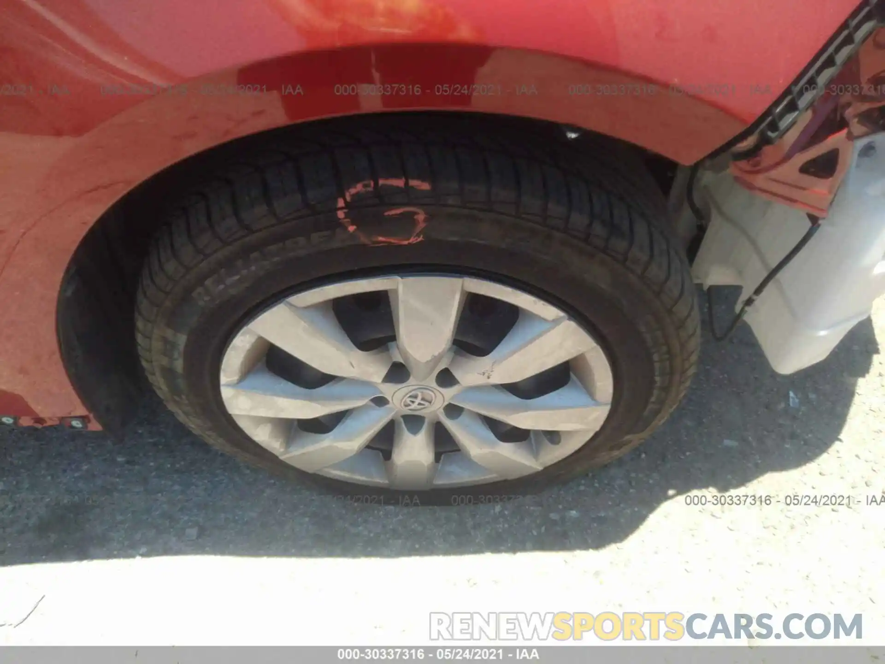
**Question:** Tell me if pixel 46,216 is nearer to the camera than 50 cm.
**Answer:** No.

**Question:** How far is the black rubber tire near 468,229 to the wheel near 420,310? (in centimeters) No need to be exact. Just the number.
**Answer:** 13

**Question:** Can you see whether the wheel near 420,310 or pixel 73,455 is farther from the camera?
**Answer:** pixel 73,455

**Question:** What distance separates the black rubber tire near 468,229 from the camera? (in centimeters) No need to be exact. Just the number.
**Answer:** 109

